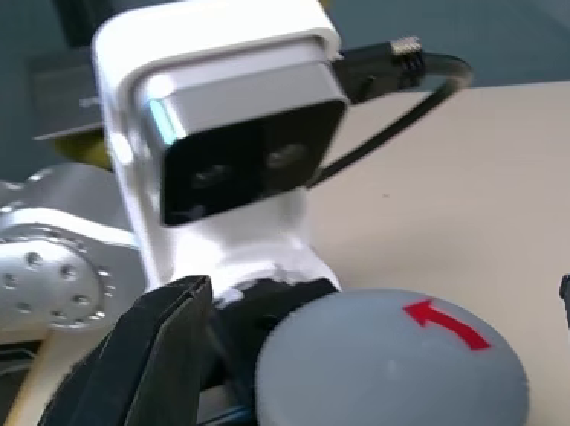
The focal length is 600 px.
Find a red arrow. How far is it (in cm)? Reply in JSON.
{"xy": [421, 312], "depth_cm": 12.4}
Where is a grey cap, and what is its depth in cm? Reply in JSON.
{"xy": [395, 396], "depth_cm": 10.6}
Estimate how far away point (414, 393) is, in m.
0.11
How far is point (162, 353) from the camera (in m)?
0.10
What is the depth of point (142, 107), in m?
0.12
